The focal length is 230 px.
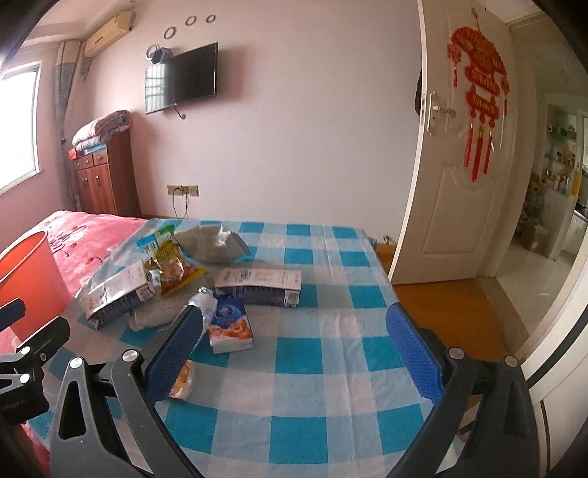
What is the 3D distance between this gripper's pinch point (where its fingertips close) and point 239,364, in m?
0.169

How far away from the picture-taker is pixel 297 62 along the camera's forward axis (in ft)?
3.598

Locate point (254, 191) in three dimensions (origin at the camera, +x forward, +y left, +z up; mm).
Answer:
(1605, 304, 378)

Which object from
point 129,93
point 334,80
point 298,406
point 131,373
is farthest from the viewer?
point 129,93

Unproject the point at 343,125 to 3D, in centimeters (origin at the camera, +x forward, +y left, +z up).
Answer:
(126.4, -29.6, 74.2)

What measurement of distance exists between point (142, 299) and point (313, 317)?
252 mm

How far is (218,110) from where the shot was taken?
4.397ft

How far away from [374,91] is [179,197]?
5.631ft

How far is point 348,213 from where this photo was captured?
1553mm

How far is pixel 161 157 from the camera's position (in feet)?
5.256

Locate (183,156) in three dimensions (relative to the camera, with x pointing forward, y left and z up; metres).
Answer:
(1.562, 0.900, 0.698)

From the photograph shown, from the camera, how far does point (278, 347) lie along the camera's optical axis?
26.8cm

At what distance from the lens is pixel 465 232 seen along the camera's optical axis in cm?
109.3

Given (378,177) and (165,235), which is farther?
(378,177)

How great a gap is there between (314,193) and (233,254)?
1220 millimetres

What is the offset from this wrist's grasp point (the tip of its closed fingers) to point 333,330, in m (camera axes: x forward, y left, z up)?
(0.166, -0.050, -0.083)

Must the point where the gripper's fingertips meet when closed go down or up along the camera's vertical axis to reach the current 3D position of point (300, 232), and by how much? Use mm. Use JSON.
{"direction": "up", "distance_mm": 63}

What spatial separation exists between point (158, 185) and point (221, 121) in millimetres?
876

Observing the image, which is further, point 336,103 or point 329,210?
point 329,210

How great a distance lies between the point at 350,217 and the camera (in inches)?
61.58

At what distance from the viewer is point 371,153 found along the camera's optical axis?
1319 millimetres

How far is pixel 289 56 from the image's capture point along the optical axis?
3.537 ft

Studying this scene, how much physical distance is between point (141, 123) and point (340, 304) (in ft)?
7.151

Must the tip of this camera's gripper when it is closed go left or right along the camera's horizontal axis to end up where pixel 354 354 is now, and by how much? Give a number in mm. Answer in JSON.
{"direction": "right", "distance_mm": 74}

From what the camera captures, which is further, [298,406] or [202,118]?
[202,118]

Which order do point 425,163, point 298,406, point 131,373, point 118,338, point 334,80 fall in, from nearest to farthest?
1. point 131,373
2. point 298,406
3. point 118,338
4. point 425,163
5. point 334,80

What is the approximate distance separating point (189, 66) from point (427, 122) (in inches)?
61.07
